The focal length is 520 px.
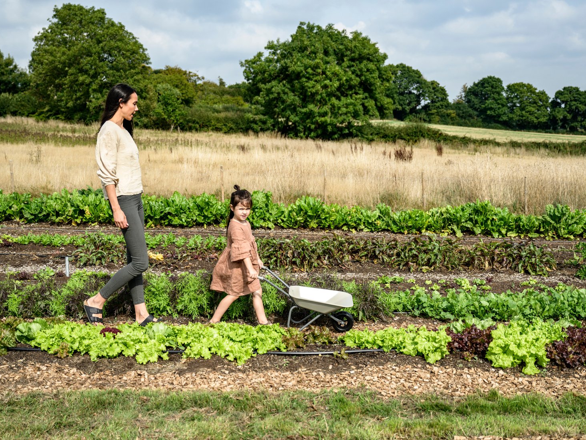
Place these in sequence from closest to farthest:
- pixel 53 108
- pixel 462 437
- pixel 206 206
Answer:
pixel 462 437 < pixel 206 206 < pixel 53 108

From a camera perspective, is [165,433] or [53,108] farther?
[53,108]

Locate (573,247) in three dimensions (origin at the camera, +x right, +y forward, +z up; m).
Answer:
(4.20, 7.81, -0.41)

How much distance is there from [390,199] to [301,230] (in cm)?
290

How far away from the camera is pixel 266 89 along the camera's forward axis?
31.7 meters

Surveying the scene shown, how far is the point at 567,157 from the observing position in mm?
20501

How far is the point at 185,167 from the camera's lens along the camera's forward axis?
1311 centimetres

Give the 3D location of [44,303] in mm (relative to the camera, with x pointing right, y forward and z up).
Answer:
(-2355, 4938, -788)

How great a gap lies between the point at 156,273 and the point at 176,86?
44.6 metres

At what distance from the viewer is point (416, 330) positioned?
171 inches

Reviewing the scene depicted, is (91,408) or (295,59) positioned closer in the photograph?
(91,408)

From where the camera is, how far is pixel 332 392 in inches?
137

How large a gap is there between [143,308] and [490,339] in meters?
2.96

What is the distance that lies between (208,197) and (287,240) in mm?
2790

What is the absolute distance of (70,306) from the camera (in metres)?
4.95

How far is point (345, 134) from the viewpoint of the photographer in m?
32.9

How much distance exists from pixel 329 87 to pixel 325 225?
22.8 m

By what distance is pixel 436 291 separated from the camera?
18.1ft

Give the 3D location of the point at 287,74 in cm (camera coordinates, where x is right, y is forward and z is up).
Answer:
(-34, 3231, 902)

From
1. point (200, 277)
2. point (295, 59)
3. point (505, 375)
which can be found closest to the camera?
point (505, 375)

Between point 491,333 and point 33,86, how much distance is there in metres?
44.9

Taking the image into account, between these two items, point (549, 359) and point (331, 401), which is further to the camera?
point (549, 359)

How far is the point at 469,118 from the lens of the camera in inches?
2927
